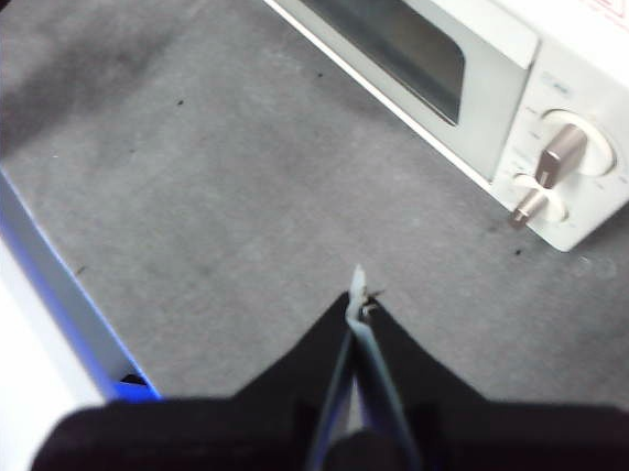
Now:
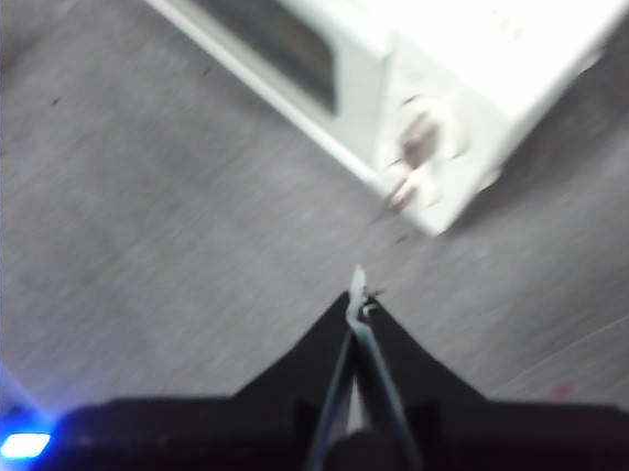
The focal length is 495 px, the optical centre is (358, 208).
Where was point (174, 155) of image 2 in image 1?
[288, 156]
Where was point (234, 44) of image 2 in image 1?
[352, 47]
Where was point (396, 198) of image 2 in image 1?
[519, 213]
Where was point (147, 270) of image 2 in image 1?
[259, 267]
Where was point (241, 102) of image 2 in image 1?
[354, 105]
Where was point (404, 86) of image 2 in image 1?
[545, 96]
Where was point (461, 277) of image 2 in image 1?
[582, 299]
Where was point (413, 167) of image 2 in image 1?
[549, 184]
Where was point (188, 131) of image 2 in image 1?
[302, 133]
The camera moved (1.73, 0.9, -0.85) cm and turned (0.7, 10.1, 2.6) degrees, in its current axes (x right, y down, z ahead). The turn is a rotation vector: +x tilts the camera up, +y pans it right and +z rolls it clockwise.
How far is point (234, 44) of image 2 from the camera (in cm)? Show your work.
In image 1: (352, 47)
Lens distortion: small
Without the rotation = (352, 47) rotated by (-0.7, -10.1, -2.6) degrees = (256, 53)
Disparity in x = 256 - 234 = 22 px
Pixels from centre = 256 - 358 = -102 px
Depth = (focal length * move right - pixels from centre * move ahead) / disparity = (495 * 1.73 - (-102) * (-0.85)) / 22 = (856.35 - 86.7) / 22 = 769.65 / 22 = 35.0 cm
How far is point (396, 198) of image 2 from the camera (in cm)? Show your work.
In image 1: (519, 213)
Lens distortion: small
Without the rotation = (519, 213) rotated by (-0.7, -10.1, -2.6) degrees = (427, 214)
Disparity in x = 427 - 396 = 31 px
Pixels from centre = 427 - 358 = 69 px
Depth = (focal length * move right - pixels from centre * move ahead) / disparity = (495 * 1.73 - 69 * (-0.85)) / 31 = (856.35 - (-58.65)) / 31 = 915 / 31 = 29.5 cm
